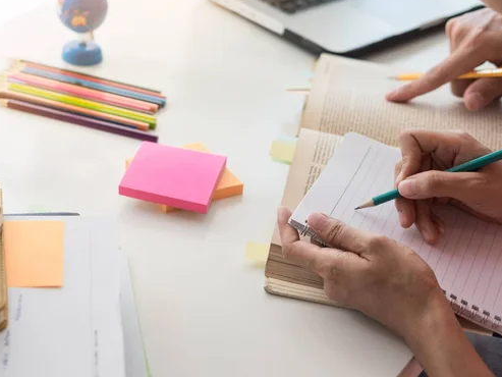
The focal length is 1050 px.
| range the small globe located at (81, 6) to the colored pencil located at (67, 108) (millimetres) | 110 |
